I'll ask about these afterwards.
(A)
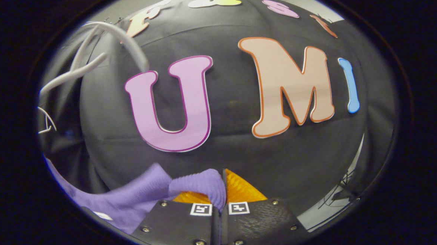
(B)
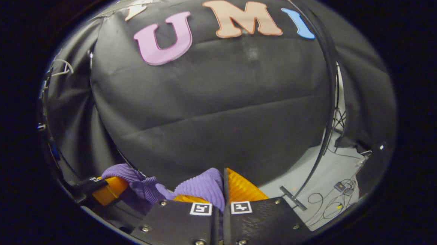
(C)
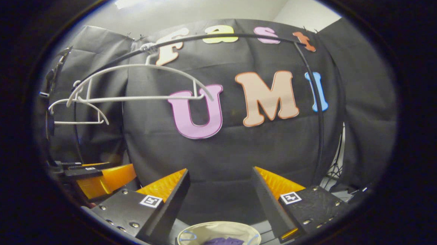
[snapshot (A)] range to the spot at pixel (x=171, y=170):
30.9 centimeters
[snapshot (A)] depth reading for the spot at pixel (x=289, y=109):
28.5 centimeters
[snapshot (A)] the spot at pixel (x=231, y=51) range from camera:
27.0 centimeters
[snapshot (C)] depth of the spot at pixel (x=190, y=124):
61.2 centimeters
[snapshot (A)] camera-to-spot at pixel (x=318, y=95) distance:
27.3 centimeters
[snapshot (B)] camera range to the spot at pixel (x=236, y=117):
50.1 centimeters
